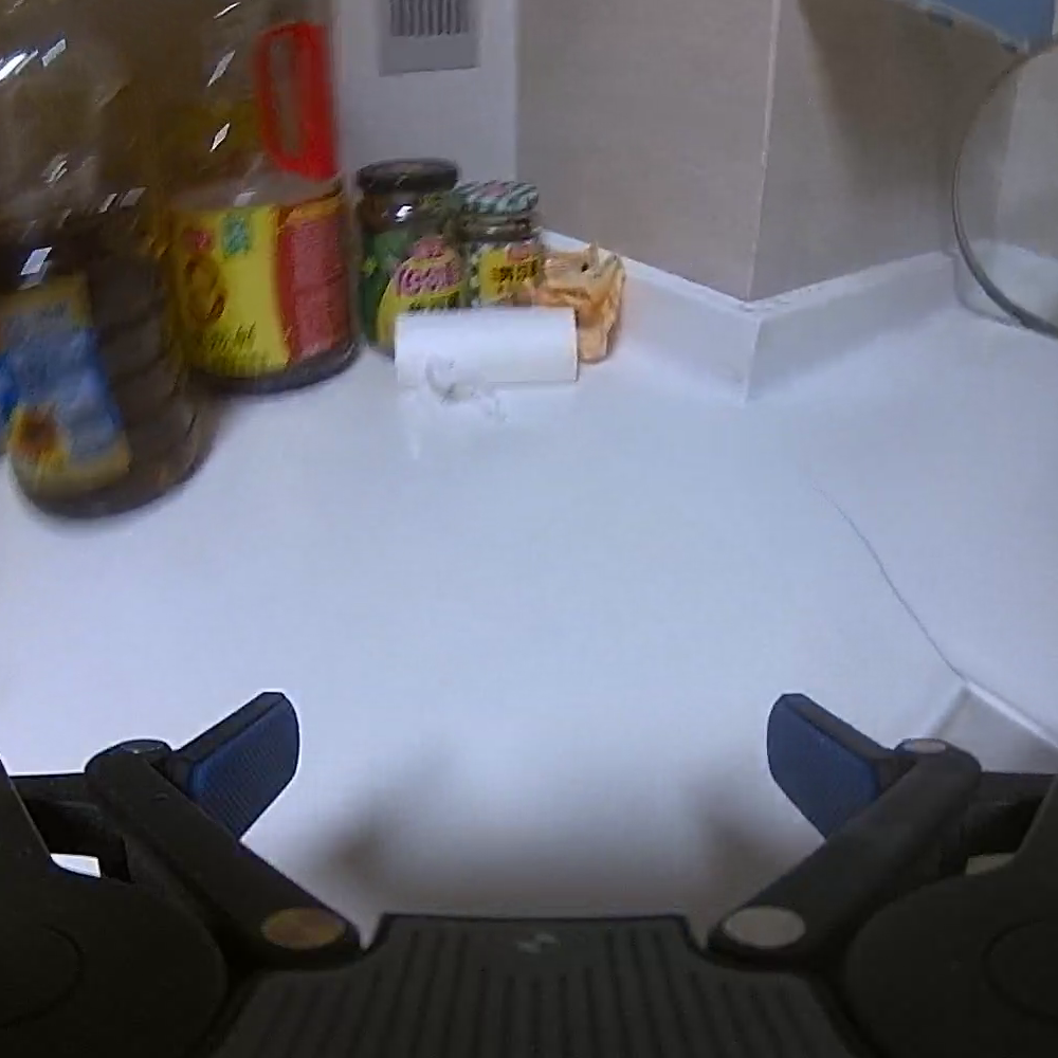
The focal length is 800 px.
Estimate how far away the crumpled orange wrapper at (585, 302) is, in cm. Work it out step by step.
True span ≈ 5.8 cm
Opposite edges: (534, 282), (620, 317)
Span in pixels = √((620 − 534)² + (317 − 282)²) = 93 px
Distance from the camera = focal length × true span / span in pixels = 800 × 5.8 / 93 = 49.9 cm
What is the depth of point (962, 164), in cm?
54.5
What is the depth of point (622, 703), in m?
0.275
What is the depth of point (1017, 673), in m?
0.280
